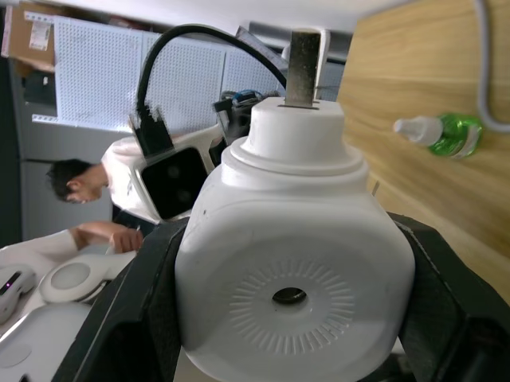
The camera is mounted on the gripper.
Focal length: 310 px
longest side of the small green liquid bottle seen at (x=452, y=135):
8.4 cm
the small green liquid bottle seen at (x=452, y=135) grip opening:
3.7 cm
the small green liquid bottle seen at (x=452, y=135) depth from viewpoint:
30.1 cm
